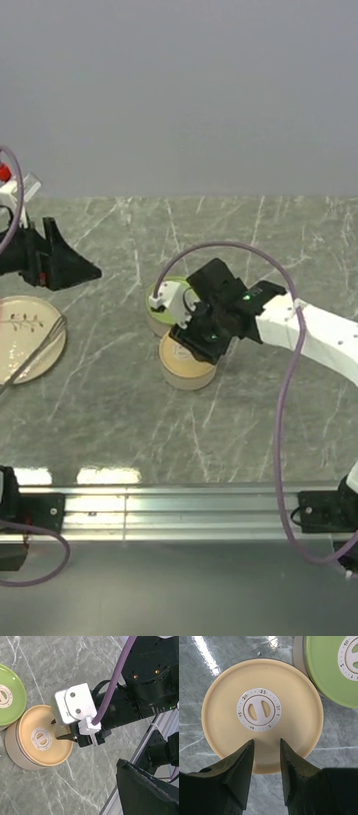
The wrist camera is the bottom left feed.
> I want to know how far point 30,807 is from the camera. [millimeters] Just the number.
428
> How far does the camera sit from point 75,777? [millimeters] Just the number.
518
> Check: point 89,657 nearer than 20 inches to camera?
Nope
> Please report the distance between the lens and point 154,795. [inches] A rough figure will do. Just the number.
4
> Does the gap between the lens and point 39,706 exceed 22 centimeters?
Yep
